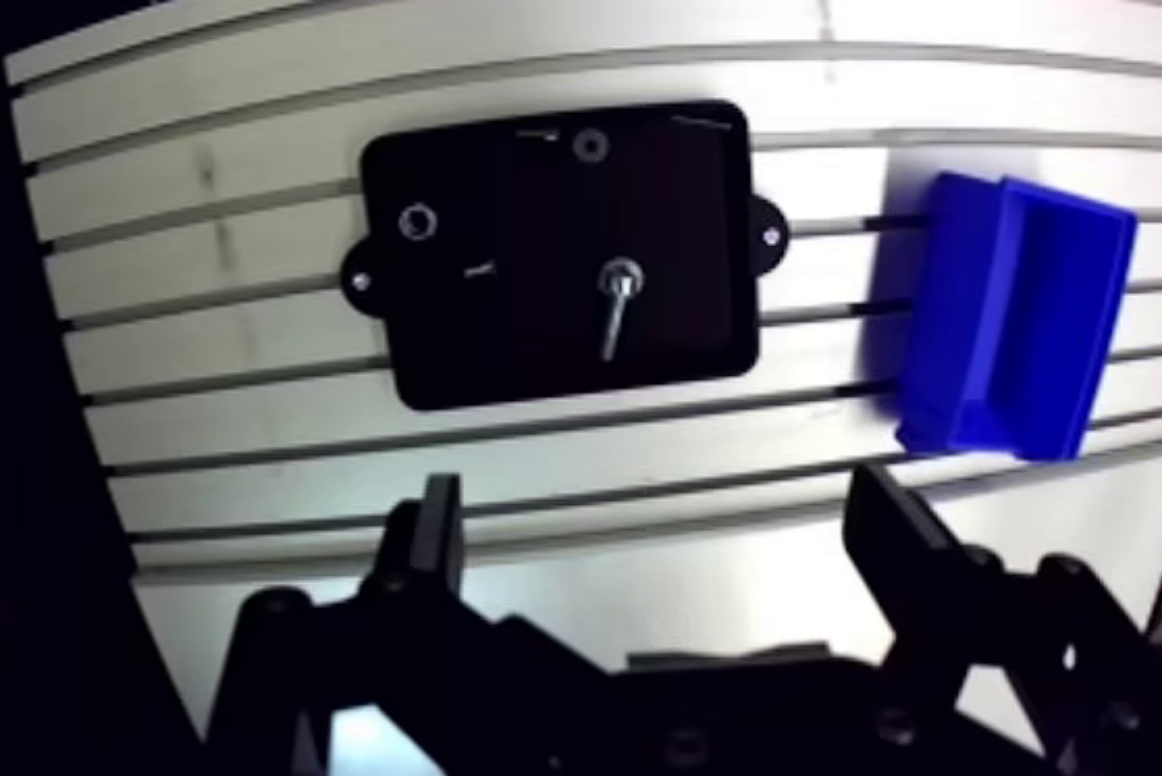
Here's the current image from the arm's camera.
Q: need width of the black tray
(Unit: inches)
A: Roughly 5.9 inches.
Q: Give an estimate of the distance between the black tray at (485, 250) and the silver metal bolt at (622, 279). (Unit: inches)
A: Roughly 2.9 inches.
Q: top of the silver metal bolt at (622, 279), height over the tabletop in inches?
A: Roughly 0.6 inches.
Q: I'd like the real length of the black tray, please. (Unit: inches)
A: Roughly 9.4 inches.
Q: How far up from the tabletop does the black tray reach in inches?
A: Roughly 0.7 inches.
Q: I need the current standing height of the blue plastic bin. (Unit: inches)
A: Roughly 3.0 inches.
